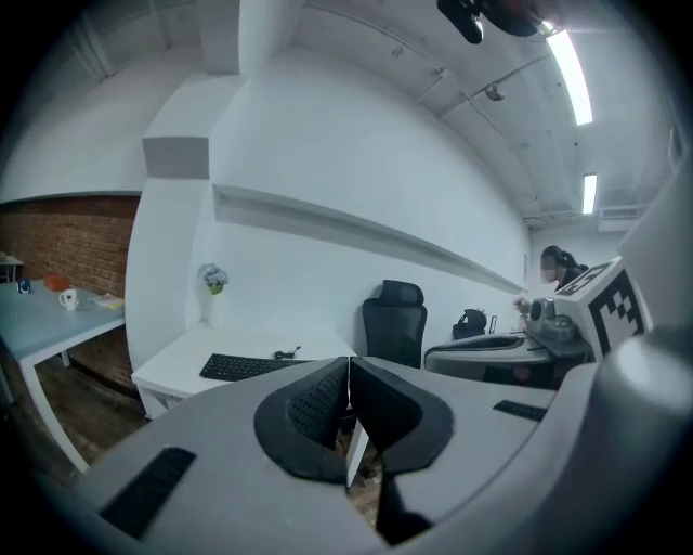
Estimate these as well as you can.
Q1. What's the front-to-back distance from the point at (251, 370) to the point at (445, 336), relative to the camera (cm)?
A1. It's 104.8 centimeters deeper.

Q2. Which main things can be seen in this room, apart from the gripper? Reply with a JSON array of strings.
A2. ["keyboard", "office chair", "flowers in a vase", "white mug", "desks", "brick wall", "ceiling lights", "person"]

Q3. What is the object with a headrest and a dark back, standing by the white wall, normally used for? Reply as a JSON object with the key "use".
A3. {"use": "sitting on"}

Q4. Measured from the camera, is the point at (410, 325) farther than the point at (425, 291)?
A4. nope

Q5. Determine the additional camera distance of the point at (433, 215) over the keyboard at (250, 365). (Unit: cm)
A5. Roughly 73.1 centimeters farther from the camera.

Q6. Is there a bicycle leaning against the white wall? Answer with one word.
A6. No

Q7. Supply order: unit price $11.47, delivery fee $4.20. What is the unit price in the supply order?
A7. The unit price is $11.47.

